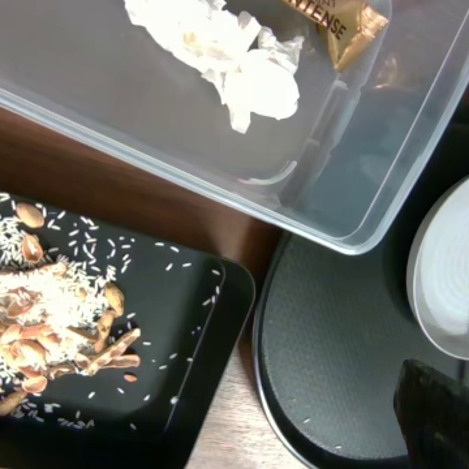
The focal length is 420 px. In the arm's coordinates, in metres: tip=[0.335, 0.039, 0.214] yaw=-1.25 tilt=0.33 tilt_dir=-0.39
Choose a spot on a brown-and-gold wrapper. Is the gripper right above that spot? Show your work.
Brown-and-gold wrapper: at (351, 24)
Spot straight below the gripper: (125, 217)
Gap right in the image ≈ 0.149 m
Gap up in the image ≈ 0.134 m
Image right, in the arm's axes = (cos(yaw), sin(yaw)) = (cos(-1.25), sin(-1.25)) = (0.315, -0.949)
Image up, in the arm's axes = (-sin(yaw), cos(yaw)) = (0.949, 0.315)
Move = gap right × image right + gap up × image up = 0.149 × (0.315, -0.949) + 0.134 × (0.949, 0.315) = (0.174, -0.099) m
Goal = tip + move = (0.335, 0.039) + (0.174, -0.099) = (0.509, -0.060) m
Length of the move = √(0.174² + (-0.099)²) = 0.200 m
Lined up (within 0.02 m)? 0.200 ≥ 0.02, so no
